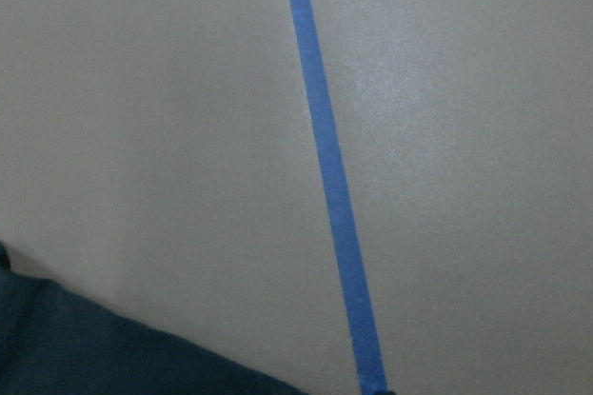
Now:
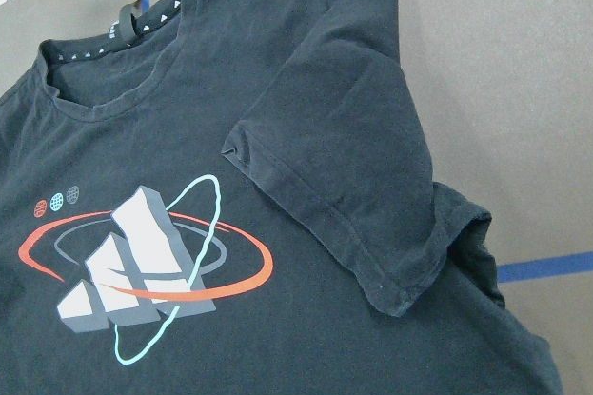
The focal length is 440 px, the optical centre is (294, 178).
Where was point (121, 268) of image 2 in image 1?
out of view
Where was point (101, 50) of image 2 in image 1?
out of view
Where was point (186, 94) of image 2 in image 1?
out of view
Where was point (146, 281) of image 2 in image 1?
out of view
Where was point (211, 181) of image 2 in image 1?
out of view
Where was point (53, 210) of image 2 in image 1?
out of view
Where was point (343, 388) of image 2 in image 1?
out of view
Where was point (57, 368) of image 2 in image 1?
out of view
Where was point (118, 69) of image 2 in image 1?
out of view
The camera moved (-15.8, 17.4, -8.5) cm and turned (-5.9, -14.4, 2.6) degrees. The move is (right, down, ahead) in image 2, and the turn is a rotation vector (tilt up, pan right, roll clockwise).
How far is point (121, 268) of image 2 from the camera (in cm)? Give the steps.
Same point in image 1: out of view, so can't triangulate
Estimated depth ≈ 37.0 cm
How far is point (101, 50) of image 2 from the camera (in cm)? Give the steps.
Same point in image 1: out of view, so can't triangulate
Estimated depth ≈ 43.8 cm
